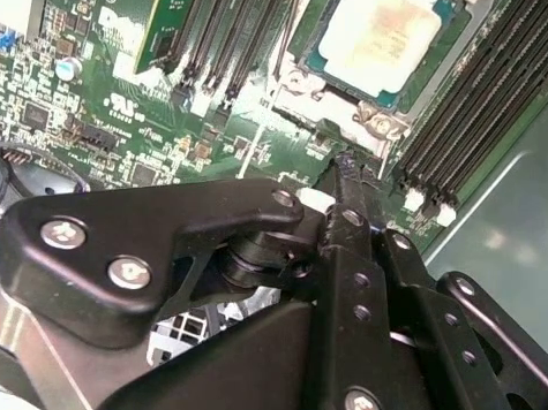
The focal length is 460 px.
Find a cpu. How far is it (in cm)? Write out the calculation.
Location: (384, 24)
Edge pixels: (337, 6), (422, 57)
Apparent size = √((422 - 337)² + (57 - 6)²) = 99 px
True size ≈ 4.3 cm
Depth = focal length × true size / apparent size = 460 × 4.3 / 99 = 20.0 cm
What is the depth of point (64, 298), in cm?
6.4
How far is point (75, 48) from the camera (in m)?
0.208
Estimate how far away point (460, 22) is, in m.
0.200
